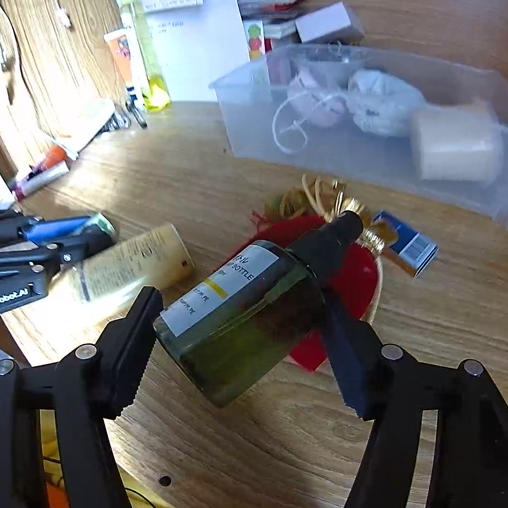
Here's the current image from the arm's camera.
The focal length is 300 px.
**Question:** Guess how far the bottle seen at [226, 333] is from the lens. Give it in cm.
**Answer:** Approx. 8.4cm.

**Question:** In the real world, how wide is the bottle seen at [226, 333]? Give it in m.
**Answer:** Approx. 0.037m.

